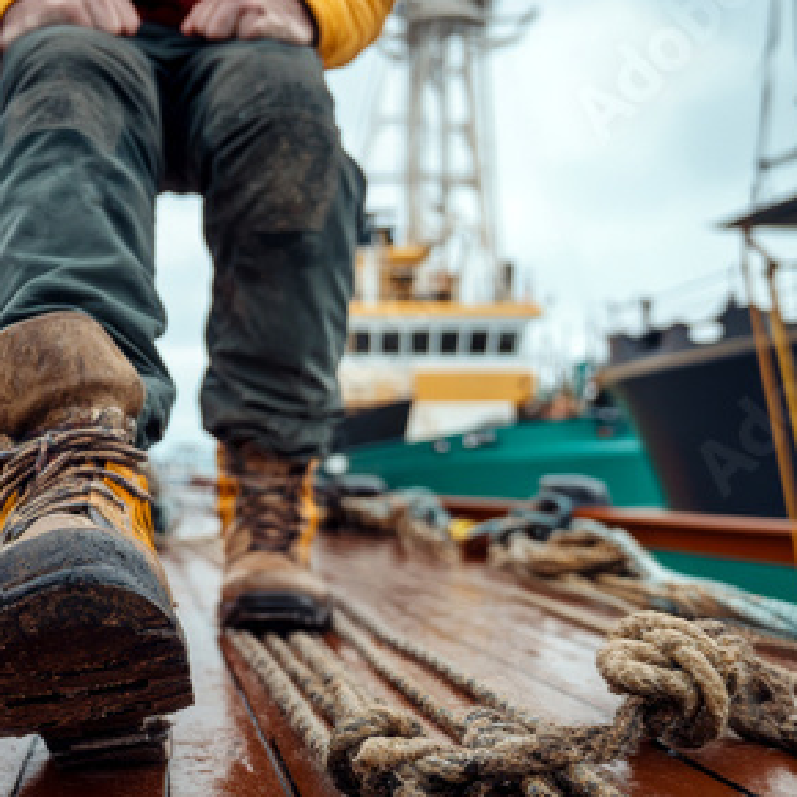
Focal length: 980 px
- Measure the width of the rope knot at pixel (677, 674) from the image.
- roughly 3.5 inches
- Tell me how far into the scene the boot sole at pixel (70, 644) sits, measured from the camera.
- The depth is 21.7 inches.
